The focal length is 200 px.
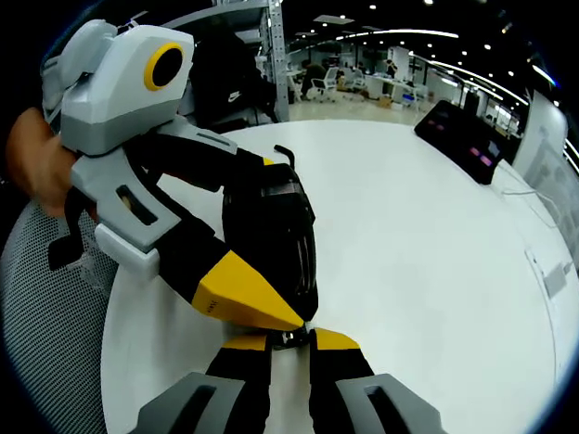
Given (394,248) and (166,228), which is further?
(394,248)

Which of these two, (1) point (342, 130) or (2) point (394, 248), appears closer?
(2) point (394, 248)

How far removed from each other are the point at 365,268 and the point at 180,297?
6.56 inches

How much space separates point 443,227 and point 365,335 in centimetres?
16.0

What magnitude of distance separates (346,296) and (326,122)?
0.404 metres

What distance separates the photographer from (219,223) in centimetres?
21.4

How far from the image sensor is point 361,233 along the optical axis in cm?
18.4

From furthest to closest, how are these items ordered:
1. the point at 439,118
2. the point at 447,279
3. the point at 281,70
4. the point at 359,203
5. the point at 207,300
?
the point at 281,70 > the point at 439,118 > the point at 359,203 > the point at 447,279 > the point at 207,300

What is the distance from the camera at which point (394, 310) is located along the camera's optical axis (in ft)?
0.416

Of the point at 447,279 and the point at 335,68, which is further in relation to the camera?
the point at 335,68

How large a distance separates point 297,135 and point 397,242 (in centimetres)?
28.7

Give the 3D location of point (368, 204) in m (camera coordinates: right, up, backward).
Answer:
(0.090, 0.015, -0.212)

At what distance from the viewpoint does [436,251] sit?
0.159m

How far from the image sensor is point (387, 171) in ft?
0.852

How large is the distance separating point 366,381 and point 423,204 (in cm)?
22.9

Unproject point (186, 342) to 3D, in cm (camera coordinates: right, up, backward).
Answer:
(-8.3, -9.8, -11.7)

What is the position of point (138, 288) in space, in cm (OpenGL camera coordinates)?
(-15.9, -7.1, -15.1)

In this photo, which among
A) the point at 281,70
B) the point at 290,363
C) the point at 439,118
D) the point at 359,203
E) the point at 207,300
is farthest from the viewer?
the point at 281,70

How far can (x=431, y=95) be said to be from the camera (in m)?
3.106

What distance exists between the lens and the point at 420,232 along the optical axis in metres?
0.178

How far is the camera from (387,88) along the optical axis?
313.8 centimetres

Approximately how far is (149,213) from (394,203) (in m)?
0.233

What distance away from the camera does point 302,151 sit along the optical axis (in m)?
0.316
